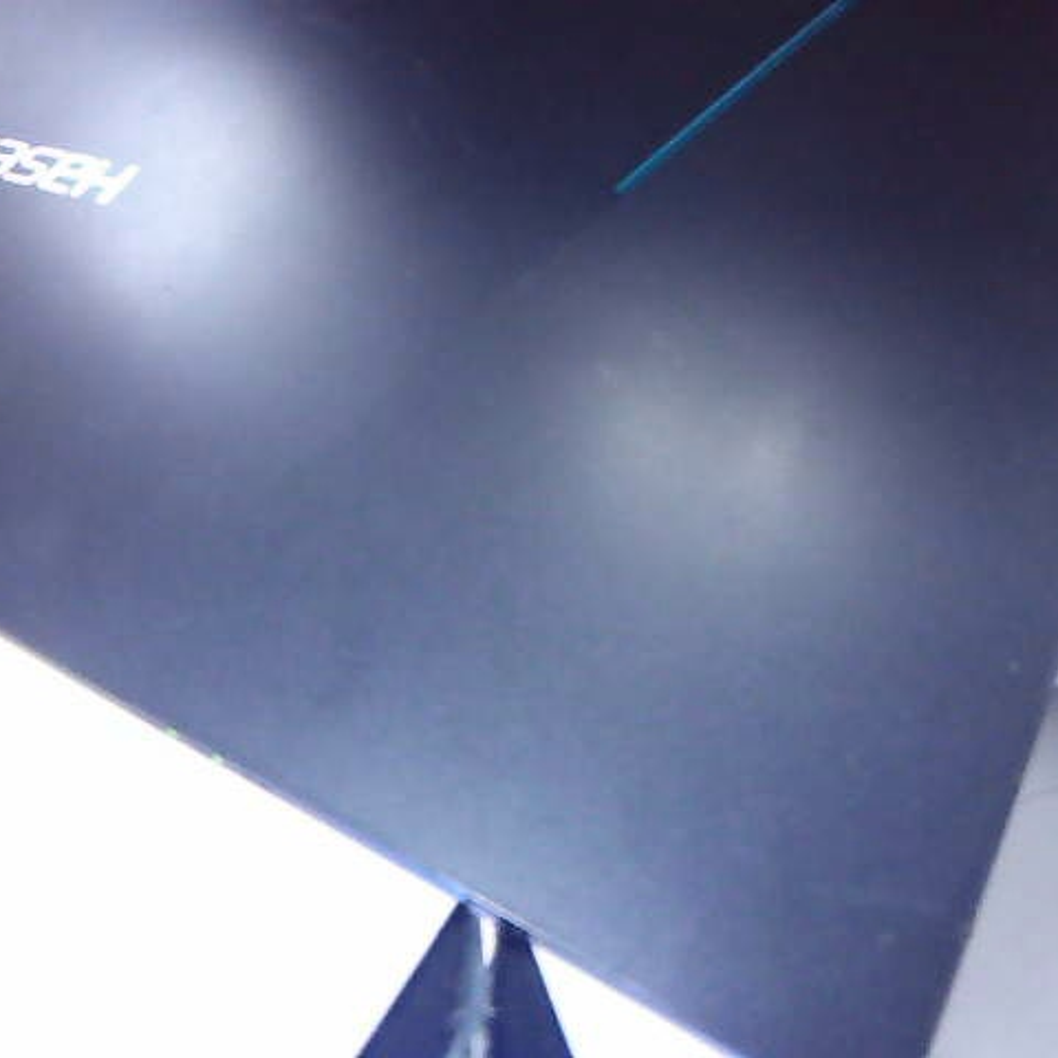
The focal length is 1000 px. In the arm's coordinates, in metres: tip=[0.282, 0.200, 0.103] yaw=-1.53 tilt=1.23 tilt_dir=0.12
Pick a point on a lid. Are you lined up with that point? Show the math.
Lid: pixel (585, 549)
Going straight down, the gripper lands at: (483, 915)
Error right in the image ≈ 0.011 m
Error up in the image ≈ 0.038 m
Image right, in the arm's axes = (cos(yaw), sin(yaw)) = (cos(-1.53), sin(-1.53)) = (0.041, -0.999)
Image up, in the arm's axes = (-sin(yaw), cos(yaw)) = (0.999, 0.041)
Move = error right × image right + error up × image up = 0.011 × (0.041, -0.999) + 0.038 × (0.999, 0.041) = (0.038, -0.009) m
Target = tip + move = (0.282, 0.200) + (0.038, -0.009) = (0.320, 0.191) m
Length of the move = √(0.038² + (-0.009)²) = 0.039 m
Lined up (within 0.02 m)? 0.039 ≥ 0.02, so no
